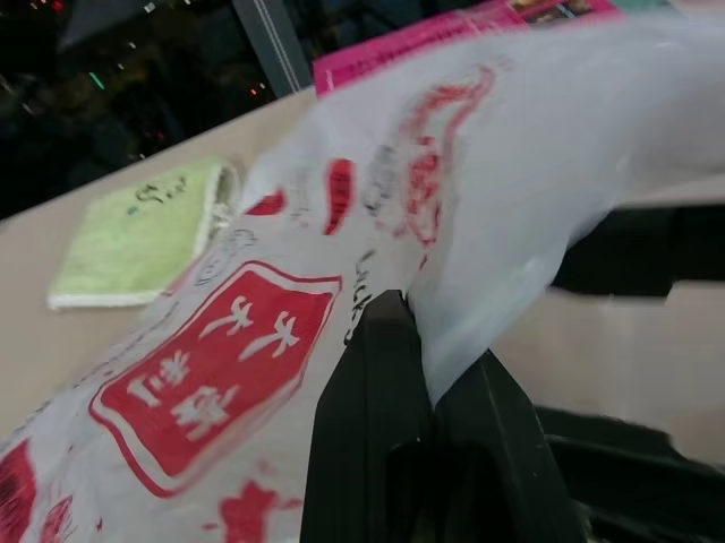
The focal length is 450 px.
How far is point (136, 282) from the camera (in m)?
0.33
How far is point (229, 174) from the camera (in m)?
0.38
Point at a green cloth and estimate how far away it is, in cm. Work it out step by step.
Pixel: (135, 232)
Endpoints: (61, 308), (222, 160)
Size in pixels = √((222 − 61)² + (308 − 160)²) = 219 px
True size ≈ 18.6 cm
Distance = focal length × true size / size in pixels = 450 × 18.6 / 219 = 38.2 cm
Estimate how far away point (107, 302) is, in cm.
33.8
